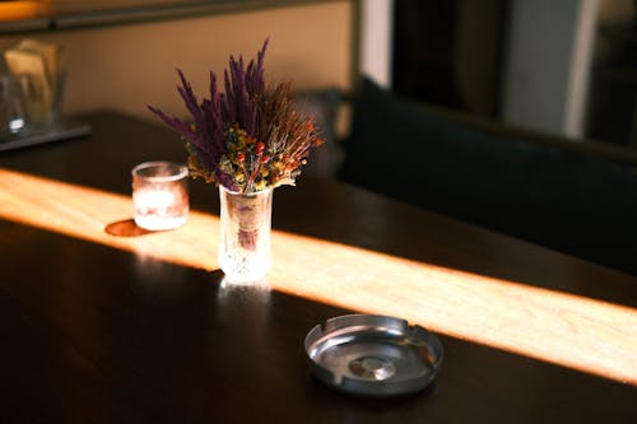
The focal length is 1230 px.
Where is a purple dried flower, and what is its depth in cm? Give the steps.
Pixel: (243, 130)
Endpoints: (149, 106), (306, 158)
Size in pixels = √((306 - 149)² + (158 - 106)²) = 165 px
Actual size ≈ 15.9 cm
Depth = focal length · actual size / size in pixels = 1230 · 15.9 / 165 = 118.5 cm
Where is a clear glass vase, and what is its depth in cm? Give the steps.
Pixel: (245, 234)
Endpoints: (243, 283), (246, 194)
Size in pixels = √((246 - 243)² + (283 - 194)²) = 89 px
Actual size ≈ 9.0 cm
Depth = focal length · actual size / size in pixels = 1230 · 9.0 / 89 = 124.4 cm
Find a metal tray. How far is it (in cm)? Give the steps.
Pixel: (373, 354)
Endpoints: (306, 348), (441, 360)
Size in pixels = √((441 - 306)² + (360 - 348)²) = 136 px
Actual size ≈ 12.5 cm
Depth = focal length · actual size / size in pixels = 1230 · 12.5 / 136 = 113.1 cm
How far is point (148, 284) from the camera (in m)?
1.250
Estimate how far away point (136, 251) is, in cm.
132.7
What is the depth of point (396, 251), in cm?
133.7
